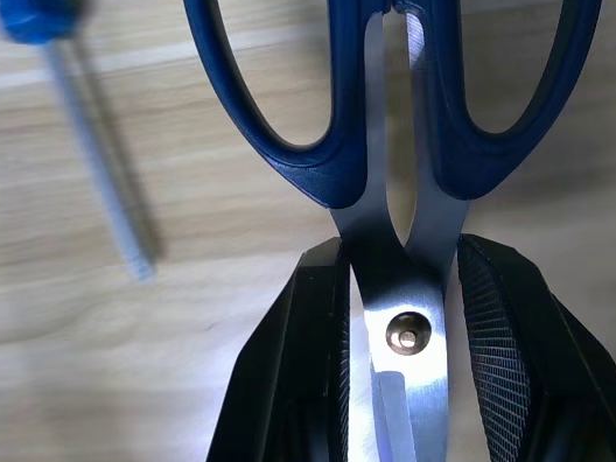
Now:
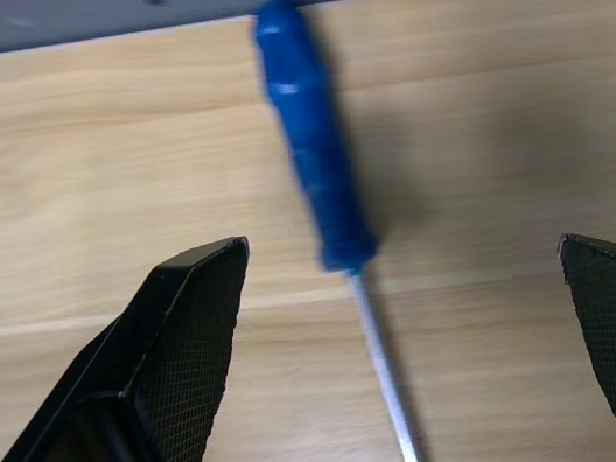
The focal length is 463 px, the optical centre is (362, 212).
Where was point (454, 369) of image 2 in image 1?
[178, 151]
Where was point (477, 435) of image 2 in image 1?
[205, 218]
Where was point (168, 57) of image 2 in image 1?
out of view
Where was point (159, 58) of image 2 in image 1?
out of view
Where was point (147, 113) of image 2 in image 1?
out of view
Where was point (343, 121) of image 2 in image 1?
out of view
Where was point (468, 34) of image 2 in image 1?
out of view
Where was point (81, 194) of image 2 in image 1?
out of view
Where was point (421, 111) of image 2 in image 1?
out of view
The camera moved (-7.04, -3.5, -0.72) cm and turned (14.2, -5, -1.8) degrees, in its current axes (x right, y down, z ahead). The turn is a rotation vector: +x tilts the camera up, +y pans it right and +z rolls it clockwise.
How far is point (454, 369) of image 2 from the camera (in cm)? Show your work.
Same point in image 1: (178, 151)
Lens distortion: small
Without the rotation = (178, 151) rotated by (-14.2, 5, 1.8) degrees = (224, 262)
Disparity in x = 224 - 454 = -230 px
Pixels from centre = 224 - 362 = -138 px
Depth = (focal length * move right - pixels from centre * move ahead) / disparity = (463 * (-7.04) - (-138) * (-0.72)) / (-230) = (-3259.52 - 99.36) / (-230) = -3358.88 / (-230) = 14.6 cm
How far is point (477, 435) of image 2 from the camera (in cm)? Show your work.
Same point in image 1: (205, 218)
Lens distortion: small
Without the rotation = (205, 218) rotated by (-14.2, 5, 1.8) degrees = (243, 329)
Disparity in x = 243 - 477 = -234 px
Pixels from centre = 243 - 362 = -119 px
Depth = (focal length * move right - pixels from centre * move ahead) / disparity = (463 * (-7.04) - (-119) * (-0.72)) / (-234) = (-3259.52 - 85.68) / (-234) = -3345.2 / (-234) = 14.3 cm
